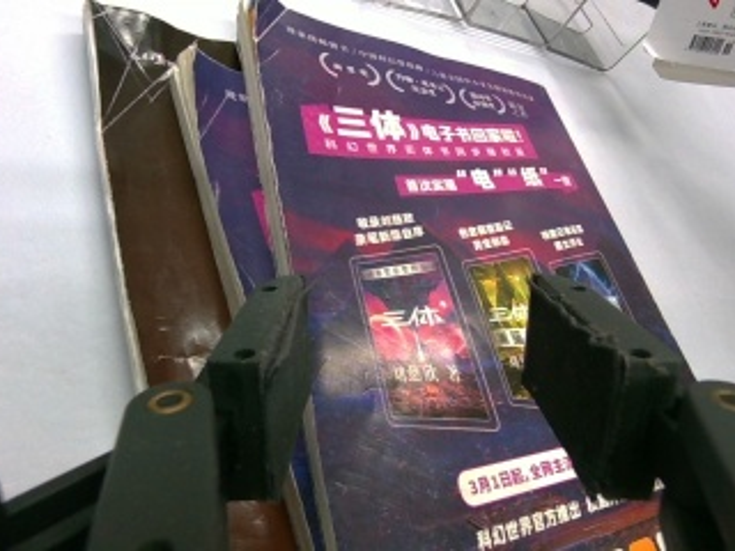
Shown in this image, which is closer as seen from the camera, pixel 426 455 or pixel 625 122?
pixel 426 455

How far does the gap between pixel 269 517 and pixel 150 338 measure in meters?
0.059

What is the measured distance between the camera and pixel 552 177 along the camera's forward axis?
25.0 cm

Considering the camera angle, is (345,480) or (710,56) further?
(710,56)

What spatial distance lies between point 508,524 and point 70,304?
0.472 ft

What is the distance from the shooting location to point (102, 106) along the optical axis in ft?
0.566

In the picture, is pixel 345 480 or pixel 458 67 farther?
pixel 458 67

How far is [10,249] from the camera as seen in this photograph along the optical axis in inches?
5.71

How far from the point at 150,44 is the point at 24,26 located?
0.043m

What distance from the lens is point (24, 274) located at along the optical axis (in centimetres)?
14.3

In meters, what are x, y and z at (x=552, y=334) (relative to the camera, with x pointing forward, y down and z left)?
(0.093, 0.011, -0.035)

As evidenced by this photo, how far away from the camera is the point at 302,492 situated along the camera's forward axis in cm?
13.3

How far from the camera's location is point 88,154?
0.555 ft

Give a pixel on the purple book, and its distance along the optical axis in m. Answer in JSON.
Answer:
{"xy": [432, 230], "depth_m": 0.196}

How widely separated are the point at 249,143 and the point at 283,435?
0.131 m

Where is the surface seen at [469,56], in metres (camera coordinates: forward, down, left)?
(0.320, -0.142, -0.066)

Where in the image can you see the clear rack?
[536, 24]

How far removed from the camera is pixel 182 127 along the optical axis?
181mm

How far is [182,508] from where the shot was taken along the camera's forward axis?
0.050 metres
